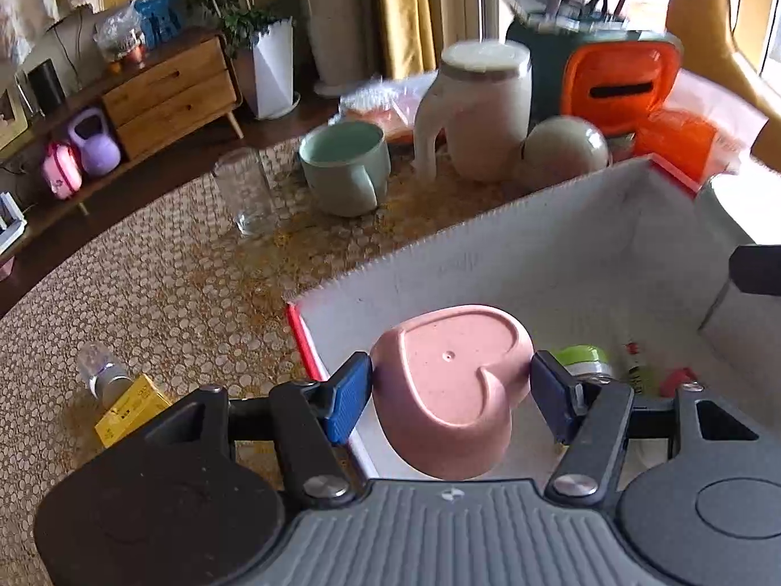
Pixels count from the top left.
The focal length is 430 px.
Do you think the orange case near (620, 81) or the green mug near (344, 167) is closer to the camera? green mug
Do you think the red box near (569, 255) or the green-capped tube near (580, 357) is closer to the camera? green-capped tube
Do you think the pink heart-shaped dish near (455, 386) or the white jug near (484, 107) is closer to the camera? pink heart-shaped dish
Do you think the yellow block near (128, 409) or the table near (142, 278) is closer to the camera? yellow block
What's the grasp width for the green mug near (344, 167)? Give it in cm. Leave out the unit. 8.3
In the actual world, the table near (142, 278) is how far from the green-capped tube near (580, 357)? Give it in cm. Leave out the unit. 44.7
